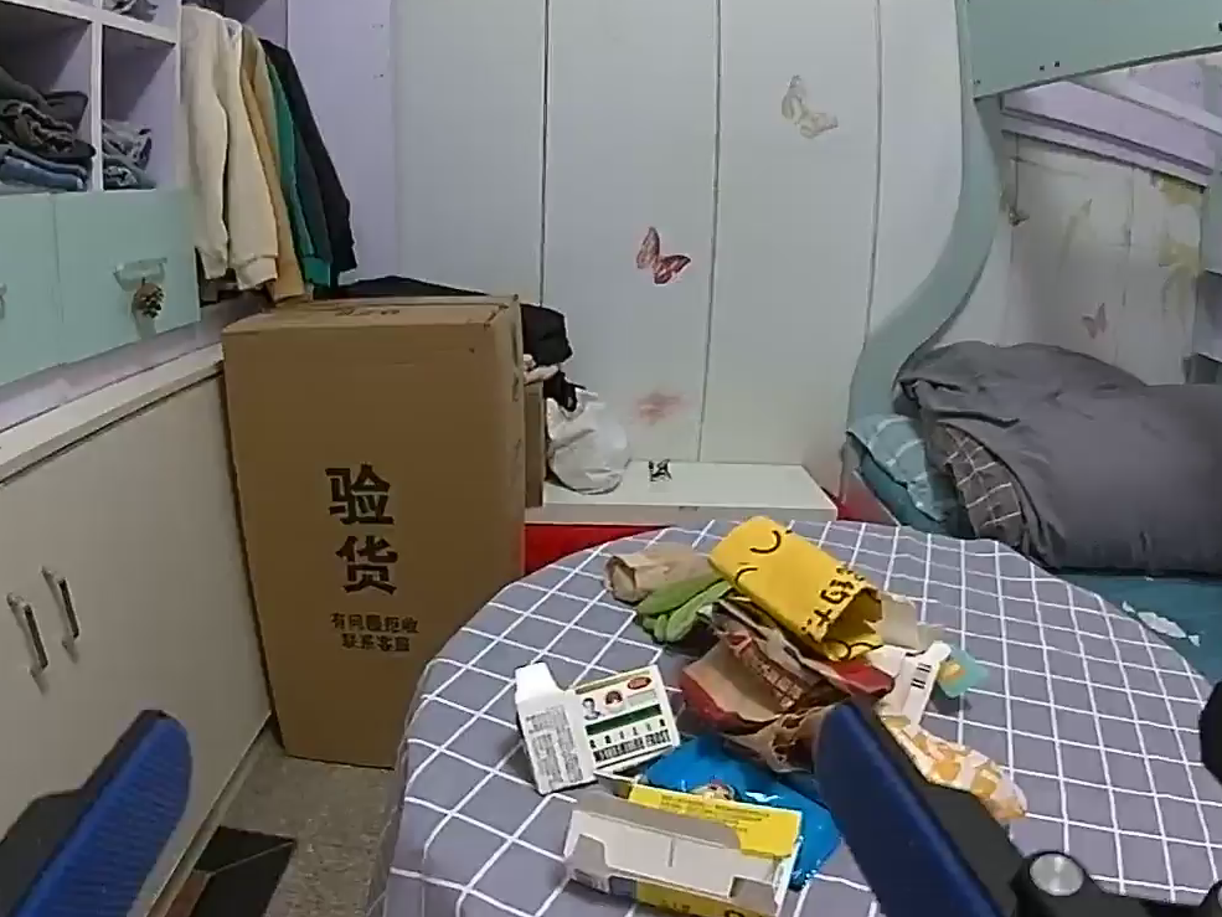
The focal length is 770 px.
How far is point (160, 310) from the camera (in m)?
1.144
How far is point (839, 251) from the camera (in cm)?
164.2
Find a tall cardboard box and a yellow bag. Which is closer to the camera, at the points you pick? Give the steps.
Tall cardboard box: pixel (380, 448), depth ≈ 117.4 cm
Yellow bag: pixel (828, 606), depth ≈ 35.2 cm
Compare the depths: 35.2 < 117.4
Closer to the camera: yellow bag
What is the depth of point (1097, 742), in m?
0.347
